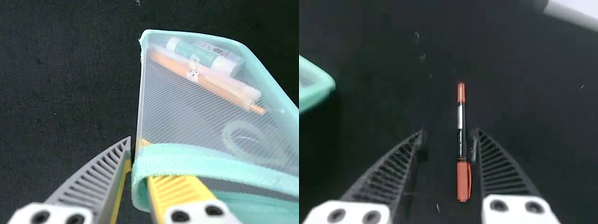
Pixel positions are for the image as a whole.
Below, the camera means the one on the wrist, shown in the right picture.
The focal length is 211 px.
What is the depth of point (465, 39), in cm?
31.4
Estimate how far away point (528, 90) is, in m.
0.307
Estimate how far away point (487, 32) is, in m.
0.327
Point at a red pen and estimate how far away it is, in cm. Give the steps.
Pixel: (460, 140)
Endpoints: (464, 82), (464, 201)
Span in pixels = 201 - 82 = 119 px
Physical span ≈ 14.8 cm
Depth = focal length × physical span / span in pixels = 211 × 14.8 / 119 = 26.2 cm
